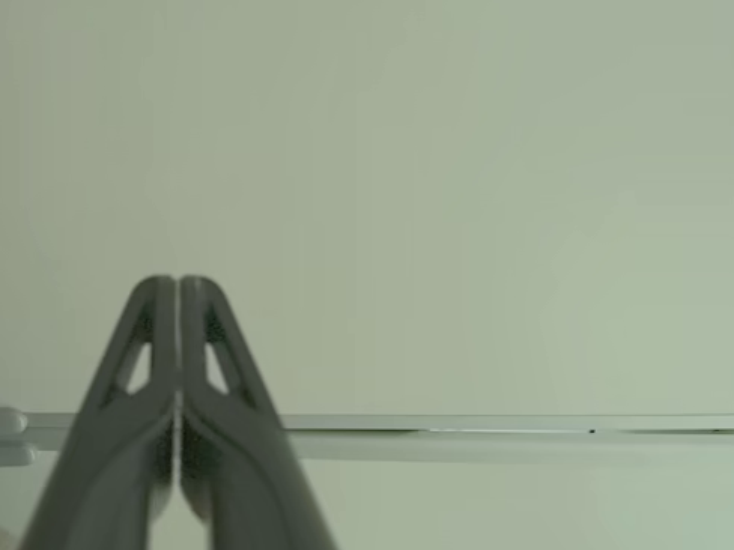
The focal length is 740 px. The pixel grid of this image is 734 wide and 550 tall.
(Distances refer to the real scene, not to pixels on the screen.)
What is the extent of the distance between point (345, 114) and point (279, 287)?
0.658ft

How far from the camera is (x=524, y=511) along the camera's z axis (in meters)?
1.026

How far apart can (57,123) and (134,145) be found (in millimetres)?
74

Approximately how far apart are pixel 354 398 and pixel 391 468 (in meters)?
0.130

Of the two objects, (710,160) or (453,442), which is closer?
(710,160)

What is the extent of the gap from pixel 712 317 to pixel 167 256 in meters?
0.556

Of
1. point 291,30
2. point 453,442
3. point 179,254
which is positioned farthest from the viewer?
point 453,442

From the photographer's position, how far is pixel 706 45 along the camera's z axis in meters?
0.674

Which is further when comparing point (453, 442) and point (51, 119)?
point (453, 442)

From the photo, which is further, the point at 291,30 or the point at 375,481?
the point at 375,481

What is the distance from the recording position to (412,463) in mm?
962

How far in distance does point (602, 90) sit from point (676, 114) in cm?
6.9

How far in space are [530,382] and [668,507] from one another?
285 millimetres

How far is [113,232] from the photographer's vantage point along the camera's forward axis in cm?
70.2

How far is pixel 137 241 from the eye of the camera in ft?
2.342

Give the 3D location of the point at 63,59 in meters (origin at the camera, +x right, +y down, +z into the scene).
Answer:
(-0.256, -0.190, 0.593)

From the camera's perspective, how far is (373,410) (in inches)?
35.56

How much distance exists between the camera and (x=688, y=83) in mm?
693

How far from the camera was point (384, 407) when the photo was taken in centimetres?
90.2

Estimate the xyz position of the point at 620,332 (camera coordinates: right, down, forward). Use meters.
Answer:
(0.255, 0.059, 0.866)

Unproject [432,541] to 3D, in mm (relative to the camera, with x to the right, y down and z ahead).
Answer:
(84, 359, 1055)

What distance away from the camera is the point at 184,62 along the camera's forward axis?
0.616m

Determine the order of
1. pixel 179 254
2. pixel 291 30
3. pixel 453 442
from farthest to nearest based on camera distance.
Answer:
pixel 453 442 > pixel 179 254 > pixel 291 30
